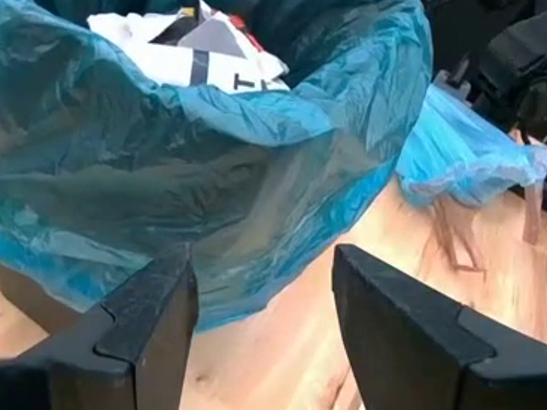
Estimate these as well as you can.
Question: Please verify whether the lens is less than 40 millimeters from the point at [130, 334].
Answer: No

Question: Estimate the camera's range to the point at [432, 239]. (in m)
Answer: 0.520 meters

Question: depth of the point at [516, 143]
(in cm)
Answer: 55.2 centimeters

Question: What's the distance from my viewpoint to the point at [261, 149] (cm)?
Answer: 13.6 centimeters

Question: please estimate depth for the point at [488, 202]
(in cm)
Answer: 59.1 centimeters

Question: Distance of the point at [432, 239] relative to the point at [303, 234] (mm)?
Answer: 361 millimeters

